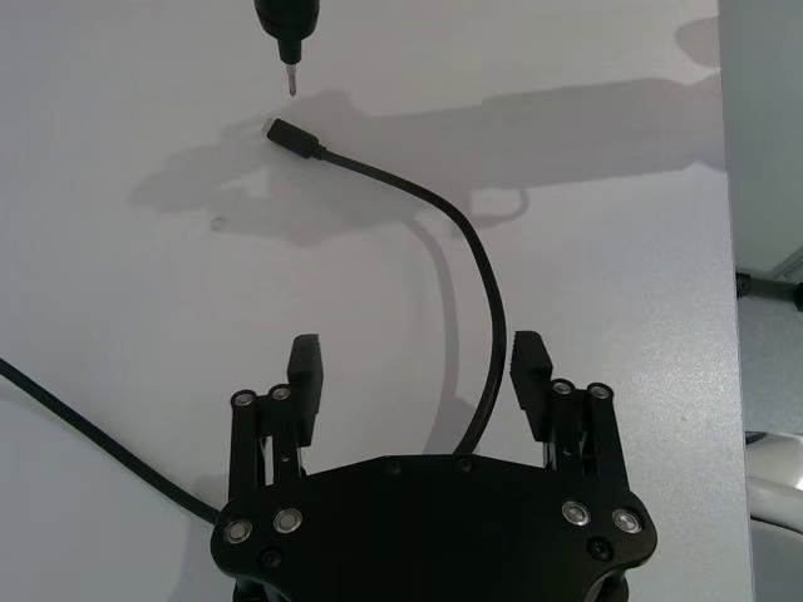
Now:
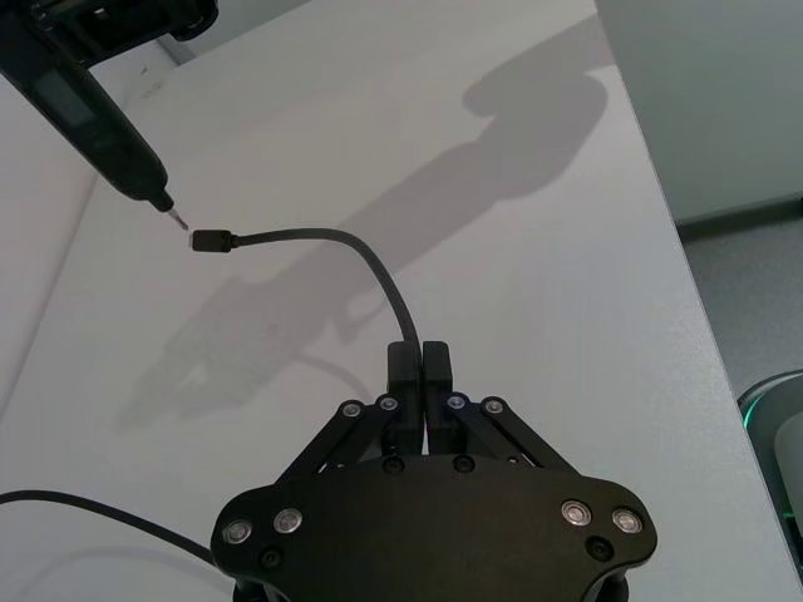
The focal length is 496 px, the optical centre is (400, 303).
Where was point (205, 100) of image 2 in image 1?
out of view
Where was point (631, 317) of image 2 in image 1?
[666, 362]
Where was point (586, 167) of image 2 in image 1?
[661, 177]
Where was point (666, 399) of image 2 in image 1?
[679, 465]
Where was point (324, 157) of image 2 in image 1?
[363, 37]
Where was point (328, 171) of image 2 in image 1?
[363, 55]
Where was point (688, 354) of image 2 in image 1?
[714, 424]
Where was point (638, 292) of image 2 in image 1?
[679, 337]
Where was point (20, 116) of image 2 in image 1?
out of view
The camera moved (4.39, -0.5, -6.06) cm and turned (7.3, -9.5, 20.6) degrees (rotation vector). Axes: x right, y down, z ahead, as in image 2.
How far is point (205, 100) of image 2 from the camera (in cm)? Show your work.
Same point in image 1: out of view, so can't triangulate
Depth ≈ 60.1 cm
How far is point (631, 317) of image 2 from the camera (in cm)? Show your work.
Same point in image 1: (666, 362)
Lens distortion: small
Without the rotation = (666, 362) rotated by (-7.3, 9.5, -20.6) degrees = (802, 310)
Parallax in x = 802 - 631 = 171 px
Pixels from centre = 802 - 400 = 402 px
Depth = (focal length · move right - pixels from centre · move ahead) / parallax = (496 · 4.39 - 402 · (-6.06)) / 171 = (2177.44 - (-2436.12)) / 171 = 4613.56 / 171 = 27.0 cm
